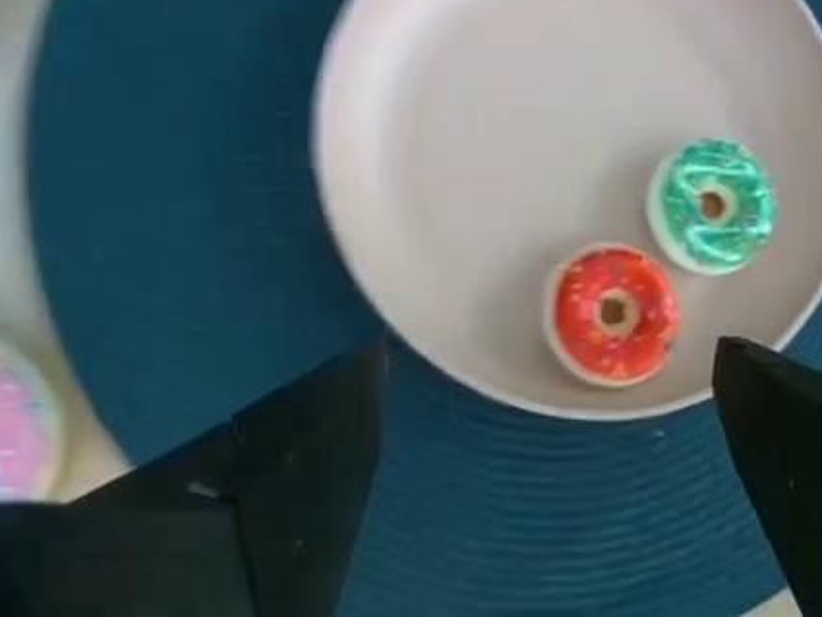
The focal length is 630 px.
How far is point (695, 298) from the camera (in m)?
0.24
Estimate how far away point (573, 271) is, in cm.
21.6
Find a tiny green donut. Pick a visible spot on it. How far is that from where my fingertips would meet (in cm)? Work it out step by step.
Where the fingertips would meet: at (566, 374), depth ≈ 10.9 cm
Tiny green donut: at (712, 194), depth ≈ 23.5 cm
Forward = object depth - fingertip depth = 23.5 - 10.9 = 12.6 cm
Right of the fingertips ≈ 6.7 cm
Down from the fingertips ≈ -4.6 cm
Distance = √(forward² + right² + down²) = √(12.6² + 6.7² + (-4.6)²) = 15.0 cm
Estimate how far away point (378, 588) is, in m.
0.22
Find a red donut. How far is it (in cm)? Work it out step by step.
Location: (614, 310)
Opposite edges: (613, 246), (613, 385)
Size in pixels = 385 - 246 = 139 px
Actual size ≈ 4.8 cm
Depth = focal length × actual size / size in pixels = 630 × 4.8 / 139 = 21.8 cm
